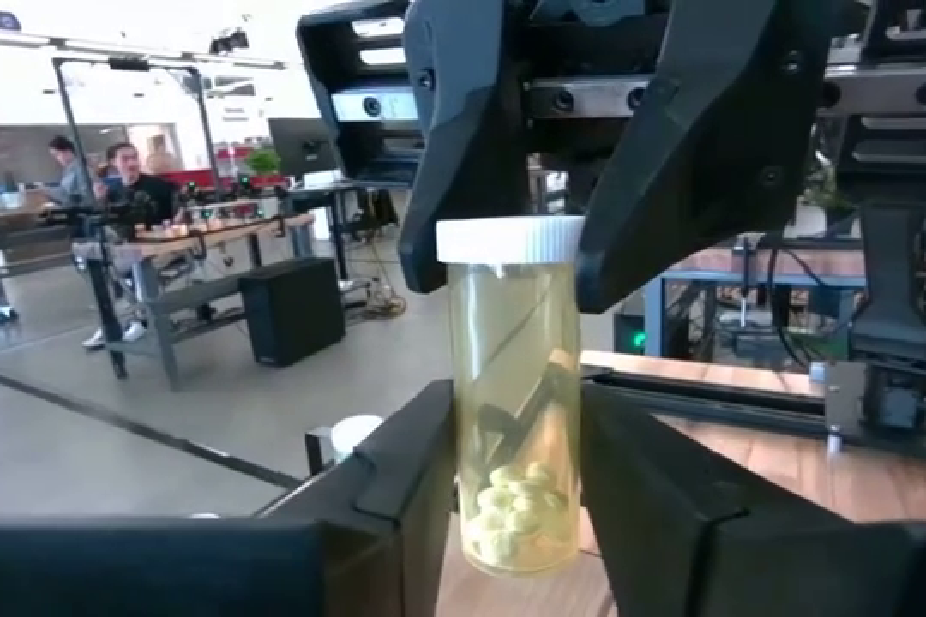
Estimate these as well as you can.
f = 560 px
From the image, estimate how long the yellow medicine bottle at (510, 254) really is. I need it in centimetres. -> 6.3 centimetres.
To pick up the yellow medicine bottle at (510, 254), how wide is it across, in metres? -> 0.022 metres.
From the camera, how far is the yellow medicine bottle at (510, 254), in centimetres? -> 8.9 centimetres.
